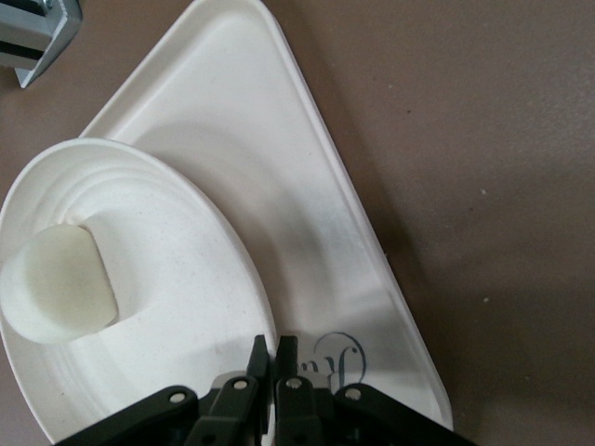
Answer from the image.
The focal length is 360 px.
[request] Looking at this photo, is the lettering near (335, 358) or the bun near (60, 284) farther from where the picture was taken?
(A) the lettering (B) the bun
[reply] (B)
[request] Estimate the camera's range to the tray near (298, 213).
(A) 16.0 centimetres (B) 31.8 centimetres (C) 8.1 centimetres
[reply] (A)
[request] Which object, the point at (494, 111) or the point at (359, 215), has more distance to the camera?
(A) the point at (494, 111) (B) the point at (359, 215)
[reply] (B)
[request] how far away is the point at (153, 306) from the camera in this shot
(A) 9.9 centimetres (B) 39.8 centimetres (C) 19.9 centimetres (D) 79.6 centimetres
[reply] (C)
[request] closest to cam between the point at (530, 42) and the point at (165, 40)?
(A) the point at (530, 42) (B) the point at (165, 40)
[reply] (A)
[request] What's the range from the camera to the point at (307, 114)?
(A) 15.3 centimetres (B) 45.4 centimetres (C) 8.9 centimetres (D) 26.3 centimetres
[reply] (A)
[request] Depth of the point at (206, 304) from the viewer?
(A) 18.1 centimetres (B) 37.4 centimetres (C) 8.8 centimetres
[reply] (A)
